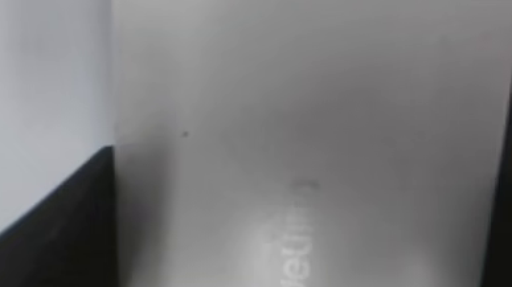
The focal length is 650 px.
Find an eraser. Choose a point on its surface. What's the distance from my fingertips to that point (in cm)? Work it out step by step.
Where the fingertips would meet: at (298, 186), depth ~ 12.1 cm
Eraser: at (308, 101), depth ~ 10.0 cm
Forward = object depth - fingertip depth = 10.0 - 12.1 = -2.1 cm
Right of the fingertips ~ 0.2 cm
Down from the fingertips ~ -1.8 cm
Total distance = sqrt(forward**2 + right**2 + down**2) = sqrt((-2.1)**2 + 0.2**2 + (-1.8)**2) = 2.8 cm
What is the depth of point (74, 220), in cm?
8.9
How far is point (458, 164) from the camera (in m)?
0.102
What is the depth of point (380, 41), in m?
0.098
